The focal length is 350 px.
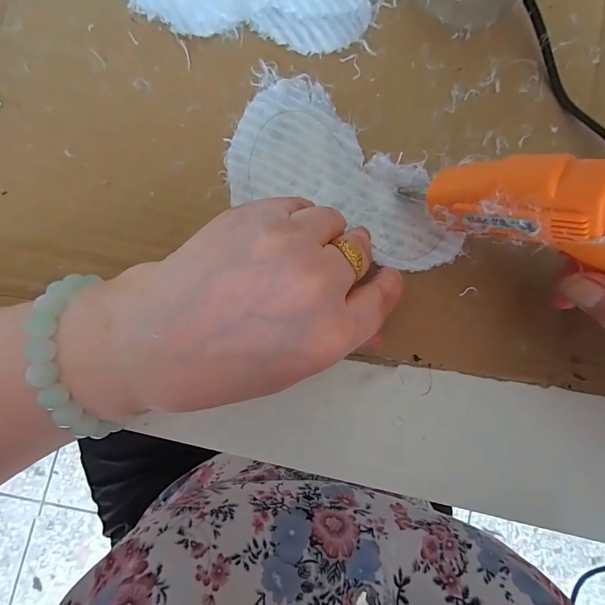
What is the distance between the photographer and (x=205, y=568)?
0.155 m

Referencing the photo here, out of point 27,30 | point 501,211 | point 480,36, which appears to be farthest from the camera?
point 480,36

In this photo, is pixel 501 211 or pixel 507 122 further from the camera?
pixel 507 122

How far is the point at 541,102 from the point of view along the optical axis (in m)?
0.219

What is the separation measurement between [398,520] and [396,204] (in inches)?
7.31

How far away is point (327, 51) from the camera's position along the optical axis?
202mm

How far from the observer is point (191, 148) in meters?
0.191

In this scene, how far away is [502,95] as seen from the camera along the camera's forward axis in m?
0.216

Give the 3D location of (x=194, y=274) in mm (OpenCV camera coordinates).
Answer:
(-39, -10, 127)

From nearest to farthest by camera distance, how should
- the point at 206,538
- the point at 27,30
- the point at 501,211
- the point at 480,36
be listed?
the point at 501,211, the point at 206,538, the point at 27,30, the point at 480,36

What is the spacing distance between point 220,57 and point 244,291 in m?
0.159

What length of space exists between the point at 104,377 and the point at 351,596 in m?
0.161

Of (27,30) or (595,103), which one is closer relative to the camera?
(27,30)

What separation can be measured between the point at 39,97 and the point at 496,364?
0.988ft

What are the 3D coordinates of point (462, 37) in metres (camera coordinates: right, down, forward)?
(0.099, -0.165, 0.215)

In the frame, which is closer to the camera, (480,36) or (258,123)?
(258,123)

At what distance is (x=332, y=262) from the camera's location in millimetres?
133

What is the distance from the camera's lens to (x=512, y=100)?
0.711ft

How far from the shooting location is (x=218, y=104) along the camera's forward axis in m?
0.196

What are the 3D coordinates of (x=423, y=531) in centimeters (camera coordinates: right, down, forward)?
(6.9, 13.0, 19.7)

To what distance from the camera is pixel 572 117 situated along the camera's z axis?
219mm

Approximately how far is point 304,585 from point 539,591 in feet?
0.407

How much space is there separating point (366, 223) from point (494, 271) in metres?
0.082
